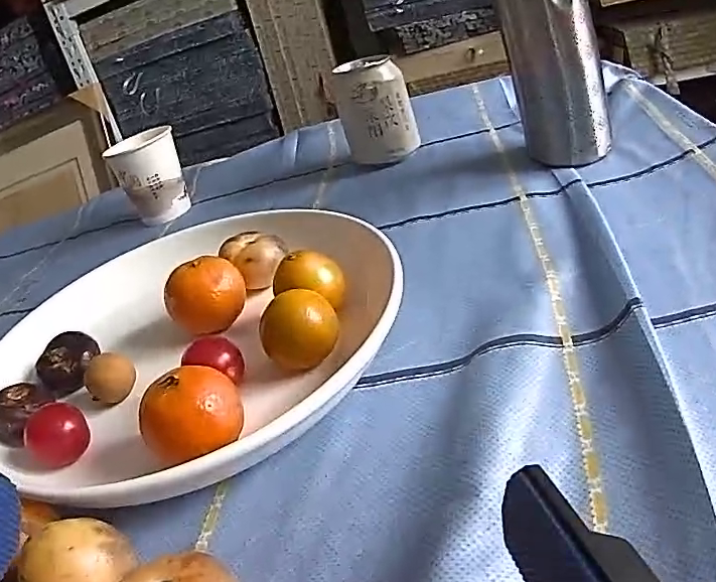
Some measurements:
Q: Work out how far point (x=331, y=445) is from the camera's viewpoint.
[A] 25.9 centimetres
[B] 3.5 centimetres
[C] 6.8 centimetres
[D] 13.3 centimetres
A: [A]
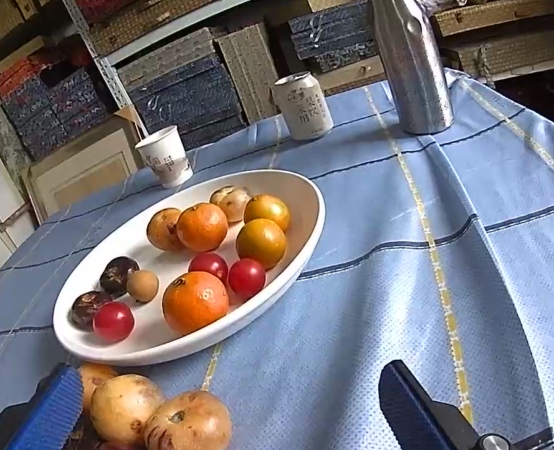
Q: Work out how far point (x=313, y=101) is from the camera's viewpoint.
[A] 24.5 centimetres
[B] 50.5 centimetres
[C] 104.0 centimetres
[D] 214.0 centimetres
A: [B]
